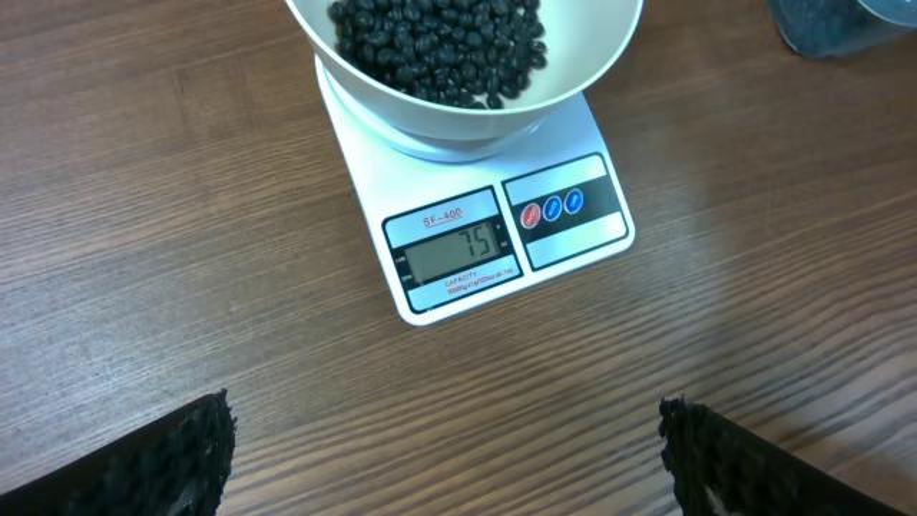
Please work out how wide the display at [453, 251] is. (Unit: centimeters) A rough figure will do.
2 cm
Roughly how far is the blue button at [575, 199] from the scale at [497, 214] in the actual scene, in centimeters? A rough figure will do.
5 cm
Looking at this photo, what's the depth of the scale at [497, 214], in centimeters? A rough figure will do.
27 cm
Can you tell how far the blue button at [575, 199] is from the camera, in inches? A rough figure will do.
11 in
